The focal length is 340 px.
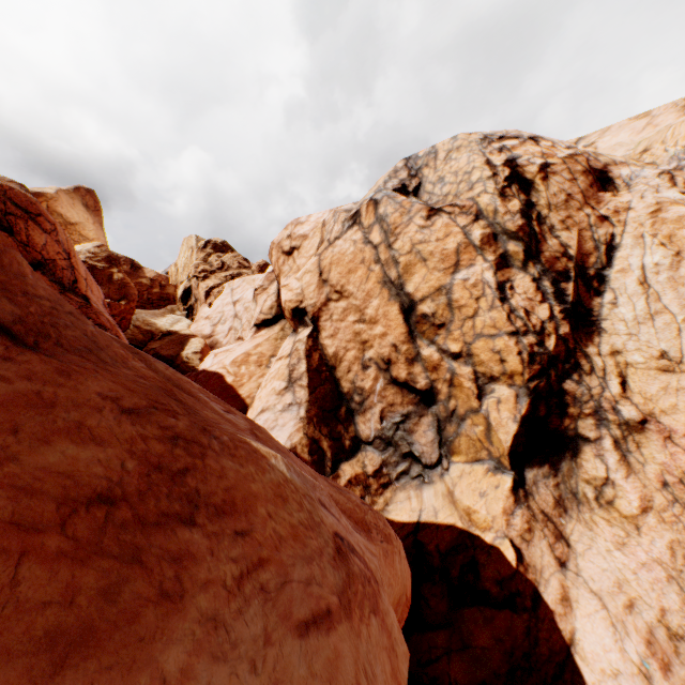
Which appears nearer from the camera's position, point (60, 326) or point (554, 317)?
point (60, 326)

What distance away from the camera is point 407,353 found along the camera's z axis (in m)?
17.1

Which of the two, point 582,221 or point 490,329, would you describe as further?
point 582,221

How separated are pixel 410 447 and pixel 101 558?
17207 millimetres

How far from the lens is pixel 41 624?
3.45 ft

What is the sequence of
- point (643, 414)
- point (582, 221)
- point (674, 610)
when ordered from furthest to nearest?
point (582, 221), point (643, 414), point (674, 610)

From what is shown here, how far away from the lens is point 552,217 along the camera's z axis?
16672 mm

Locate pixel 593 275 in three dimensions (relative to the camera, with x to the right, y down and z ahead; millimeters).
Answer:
(11897, -3171, 16234)

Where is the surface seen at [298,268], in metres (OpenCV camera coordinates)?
(-2.94, -4.92, 22.67)

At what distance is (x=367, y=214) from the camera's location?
61.9 ft

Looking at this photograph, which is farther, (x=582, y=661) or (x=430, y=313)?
(x=430, y=313)

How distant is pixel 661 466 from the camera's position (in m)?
12.7

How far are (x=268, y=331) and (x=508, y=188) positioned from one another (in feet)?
56.4

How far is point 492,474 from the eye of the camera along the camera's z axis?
14.2m

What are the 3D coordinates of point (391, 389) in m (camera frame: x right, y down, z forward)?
(2.51, 2.40, 17.67)

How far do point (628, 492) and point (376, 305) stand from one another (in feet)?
42.0

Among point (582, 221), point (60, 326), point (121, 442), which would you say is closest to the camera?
point (121, 442)

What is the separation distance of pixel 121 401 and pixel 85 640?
49.3 inches

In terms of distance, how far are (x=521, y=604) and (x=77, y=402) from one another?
13.7 m

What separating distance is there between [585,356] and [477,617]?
1074cm

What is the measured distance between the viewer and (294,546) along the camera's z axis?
2.11 meters

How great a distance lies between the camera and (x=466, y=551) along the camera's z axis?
12758mm

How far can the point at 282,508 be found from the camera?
2328 millimetres
